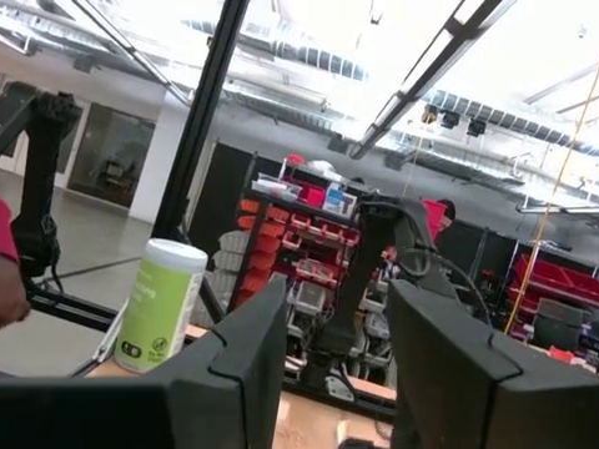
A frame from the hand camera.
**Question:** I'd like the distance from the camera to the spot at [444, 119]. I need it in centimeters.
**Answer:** Roughly 466 cm from the viewpoint.

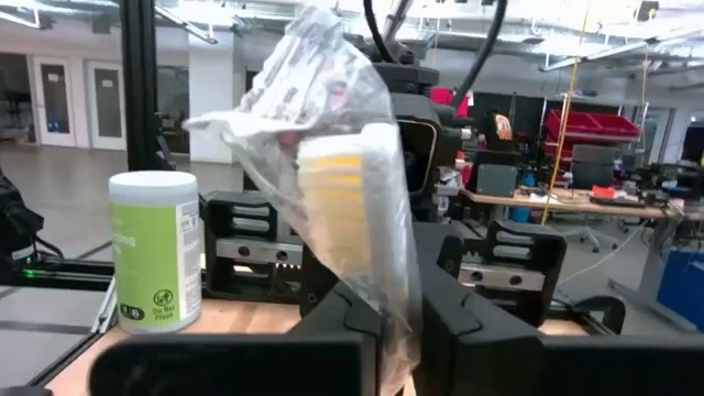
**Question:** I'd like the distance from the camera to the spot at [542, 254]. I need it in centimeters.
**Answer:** Roughly 20 cm from the viewpoint.

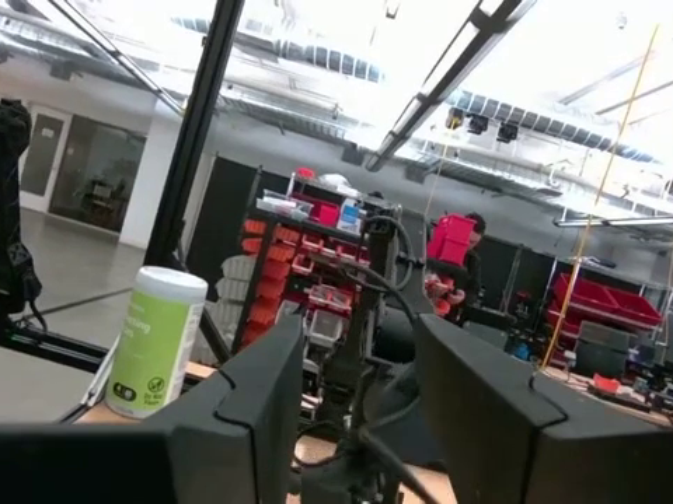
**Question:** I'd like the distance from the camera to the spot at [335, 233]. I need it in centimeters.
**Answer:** Roughly 245 cm from the viewpoint.

